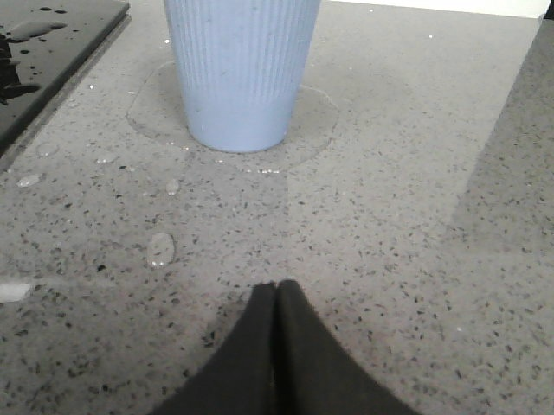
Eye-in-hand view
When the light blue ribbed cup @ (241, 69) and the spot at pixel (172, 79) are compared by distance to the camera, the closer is the light blue ribbed cup @ (241, 69).
